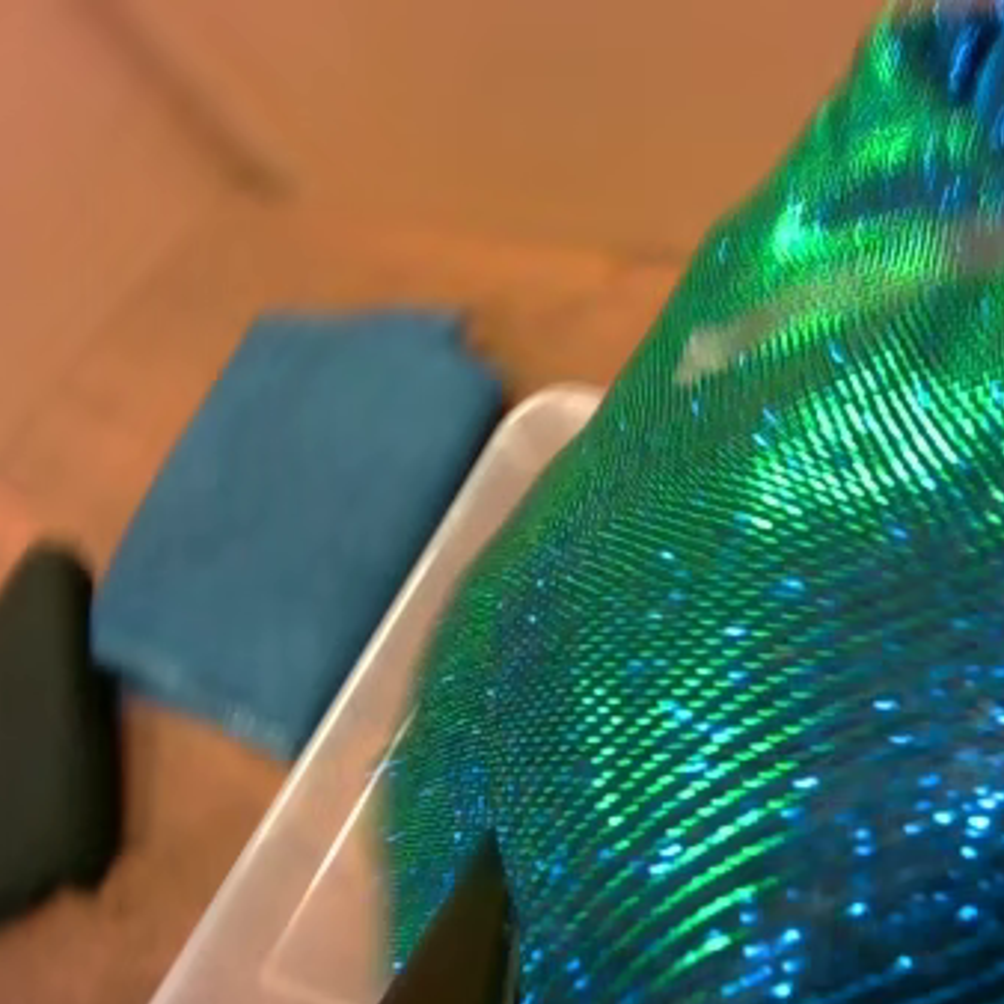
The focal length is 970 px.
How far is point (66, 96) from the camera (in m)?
0.865
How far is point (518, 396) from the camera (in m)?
0.674
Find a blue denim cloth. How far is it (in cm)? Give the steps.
Location: (322, 455)
Endpoints: (173, 705), (409, 313)
Size in pixels = sqrt((409 - 173)**2 + (705 - 313)**2) = 458 px
Actual size ~ 29.8 cm
Distance from the camera = focal length * actual size / size in pixels = 970 * 29.8 / 458 = 63.1 cm
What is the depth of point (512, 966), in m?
0.069
